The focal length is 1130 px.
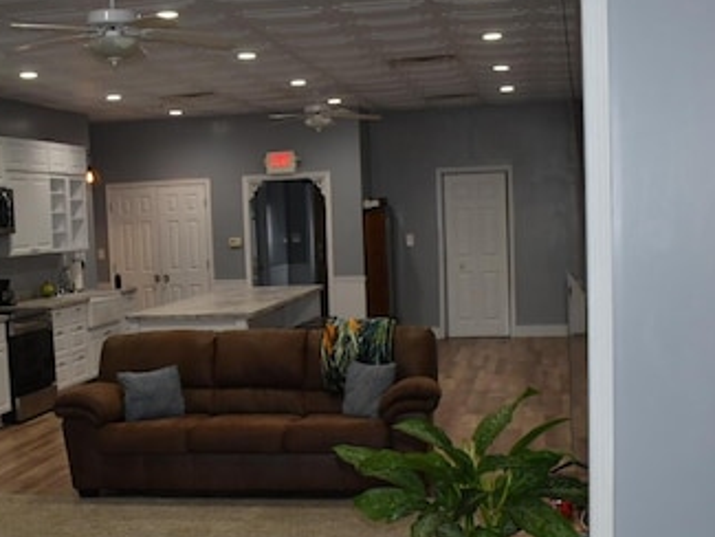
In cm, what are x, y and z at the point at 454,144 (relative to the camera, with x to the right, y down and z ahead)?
(105, -136, 1257)

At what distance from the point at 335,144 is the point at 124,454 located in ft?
21.0

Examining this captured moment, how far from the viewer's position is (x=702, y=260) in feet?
8.06

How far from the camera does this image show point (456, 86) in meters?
10.5

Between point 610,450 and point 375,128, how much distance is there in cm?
1040

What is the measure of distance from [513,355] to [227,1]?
627 centimetres

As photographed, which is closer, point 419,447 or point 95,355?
point 419,447

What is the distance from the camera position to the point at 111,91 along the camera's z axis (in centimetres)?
931

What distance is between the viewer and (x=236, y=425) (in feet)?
19.6

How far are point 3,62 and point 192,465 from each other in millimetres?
3205

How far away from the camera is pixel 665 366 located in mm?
2480

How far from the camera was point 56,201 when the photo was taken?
9963mm

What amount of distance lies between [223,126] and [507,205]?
3239 mm

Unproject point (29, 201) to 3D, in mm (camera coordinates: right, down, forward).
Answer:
(-2738, -562, 9291)

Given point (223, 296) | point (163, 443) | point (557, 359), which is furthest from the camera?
point (557, 359)

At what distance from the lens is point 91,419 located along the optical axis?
6.01 meters

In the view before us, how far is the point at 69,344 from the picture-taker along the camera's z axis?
938cm

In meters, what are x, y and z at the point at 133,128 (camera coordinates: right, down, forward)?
(-2.43, -1.51, 12.16)

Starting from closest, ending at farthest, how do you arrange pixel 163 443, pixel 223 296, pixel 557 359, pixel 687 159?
pixel 687 159 < pixel 163 443 < pixel 223 296 < pixel 557 359

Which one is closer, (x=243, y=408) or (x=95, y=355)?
(x=243, y=408)

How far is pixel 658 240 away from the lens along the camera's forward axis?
2.47m

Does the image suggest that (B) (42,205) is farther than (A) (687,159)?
Yes

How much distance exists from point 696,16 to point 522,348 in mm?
9410
